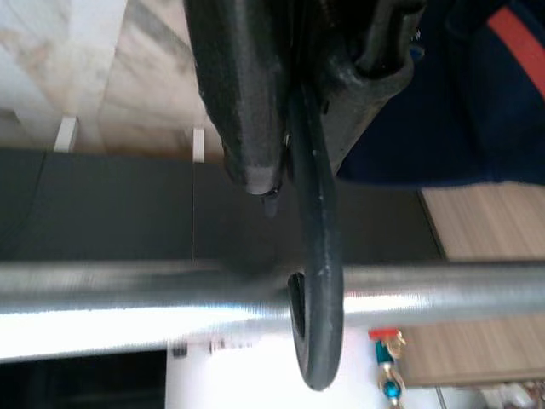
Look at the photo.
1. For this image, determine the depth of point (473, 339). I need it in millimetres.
roughly 960 millimetres
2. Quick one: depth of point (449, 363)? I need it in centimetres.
roughly 103.7 centimetres
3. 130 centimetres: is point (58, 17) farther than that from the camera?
no
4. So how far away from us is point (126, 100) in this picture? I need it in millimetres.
roughly 1051 millimetres
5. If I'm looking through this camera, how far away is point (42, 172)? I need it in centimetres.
roughly 86.1 centimetres
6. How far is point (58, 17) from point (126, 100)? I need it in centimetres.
roughly 27.1 centimetres
